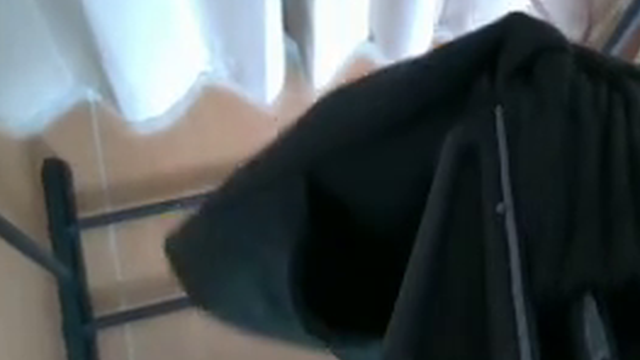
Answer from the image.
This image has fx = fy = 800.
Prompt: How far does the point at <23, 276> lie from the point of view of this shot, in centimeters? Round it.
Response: 134 cm.

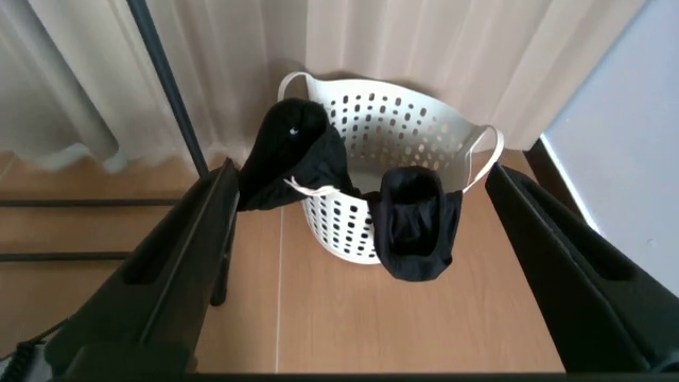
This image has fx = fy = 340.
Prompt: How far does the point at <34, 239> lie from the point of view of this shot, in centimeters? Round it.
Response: 90 cm.

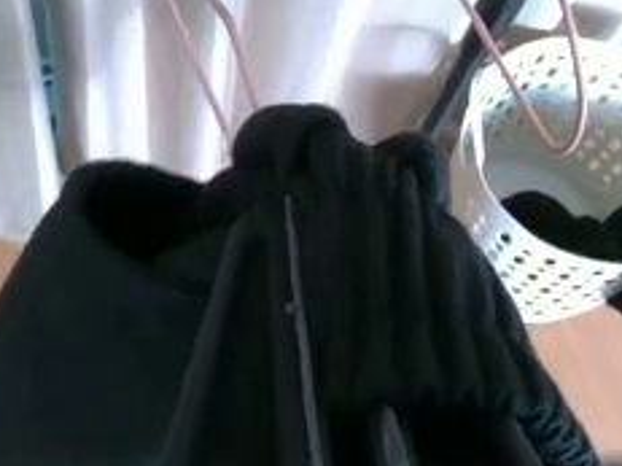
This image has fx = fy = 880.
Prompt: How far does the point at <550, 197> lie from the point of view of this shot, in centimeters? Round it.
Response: 160 cm.

